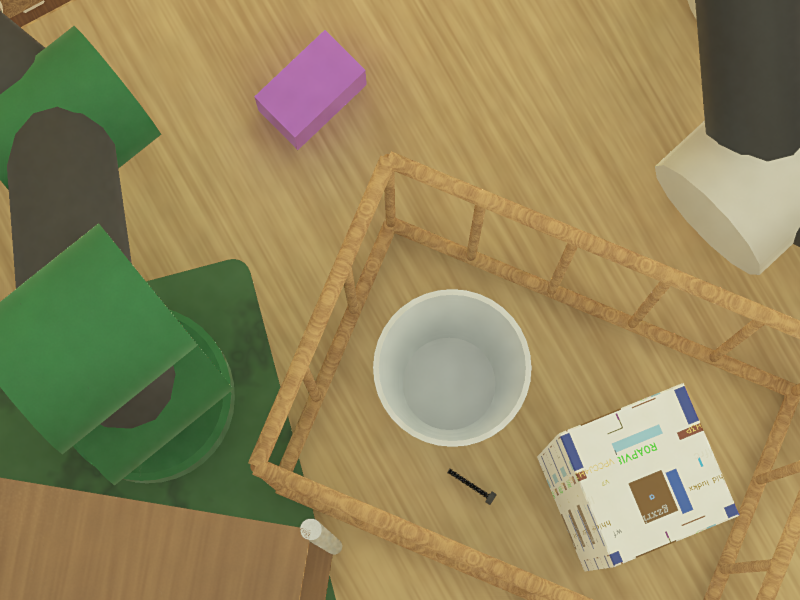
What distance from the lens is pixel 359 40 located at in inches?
51.76

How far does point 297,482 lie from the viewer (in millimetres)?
1077

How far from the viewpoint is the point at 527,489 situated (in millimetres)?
1278

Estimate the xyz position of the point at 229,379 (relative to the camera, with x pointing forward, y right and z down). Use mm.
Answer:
(1254, -97, 45)

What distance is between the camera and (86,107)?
1.16 metres

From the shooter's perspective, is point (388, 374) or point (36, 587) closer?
point (36, 587)

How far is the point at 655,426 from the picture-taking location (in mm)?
1097

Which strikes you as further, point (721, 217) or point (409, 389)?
point (409, 389)

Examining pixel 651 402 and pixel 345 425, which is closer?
pixel 651 402

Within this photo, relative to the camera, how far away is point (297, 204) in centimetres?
130.1

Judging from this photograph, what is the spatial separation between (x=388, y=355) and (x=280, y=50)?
0.21 metres

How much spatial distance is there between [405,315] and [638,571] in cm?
21.2

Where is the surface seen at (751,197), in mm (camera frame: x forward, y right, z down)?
(1164, 186, -54)

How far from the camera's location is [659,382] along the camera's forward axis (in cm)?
128.7

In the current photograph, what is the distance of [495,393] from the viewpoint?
4.185ft

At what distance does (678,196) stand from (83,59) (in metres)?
0.33

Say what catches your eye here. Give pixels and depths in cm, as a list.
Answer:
- box (636, 480): 109.3 cm
- block (311, 89): 127.4 cm

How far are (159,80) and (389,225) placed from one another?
6.51 inches
